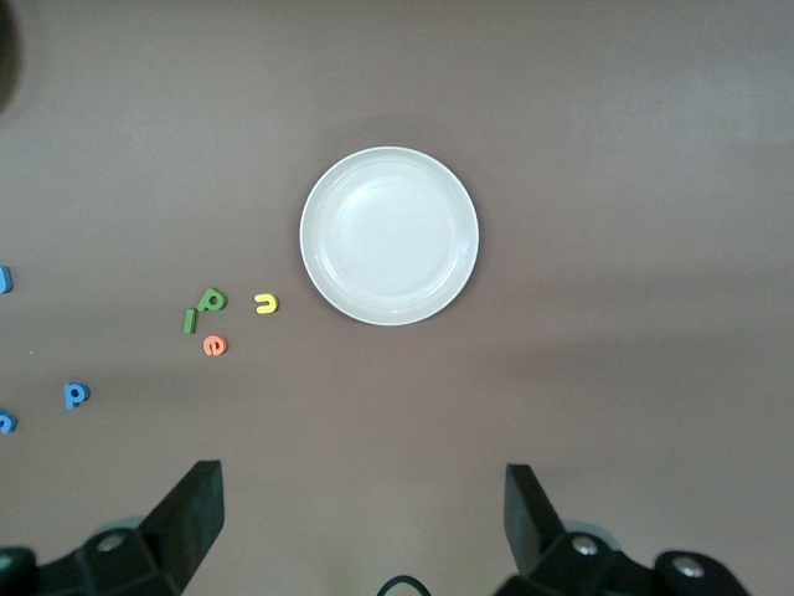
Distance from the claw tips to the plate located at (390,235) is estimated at 41.2 cm.
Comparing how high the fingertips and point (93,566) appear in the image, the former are higher.
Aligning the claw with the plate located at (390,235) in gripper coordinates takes 0.3 cm to the right and 8.8 cm up.
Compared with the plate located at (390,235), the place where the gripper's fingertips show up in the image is lower.
